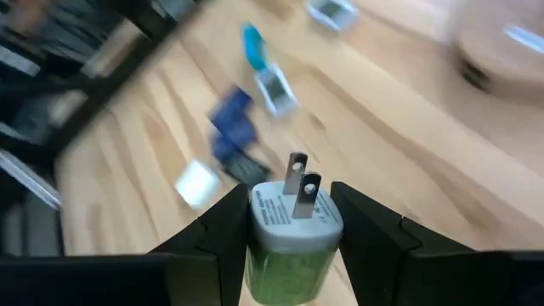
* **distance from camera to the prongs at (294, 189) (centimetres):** 9.9
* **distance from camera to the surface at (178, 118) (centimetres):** 44.6
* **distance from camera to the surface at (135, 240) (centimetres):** 40.2
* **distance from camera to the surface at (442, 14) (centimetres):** 29.3
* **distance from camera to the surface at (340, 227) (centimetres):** 8.8
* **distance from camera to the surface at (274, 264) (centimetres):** 8.9
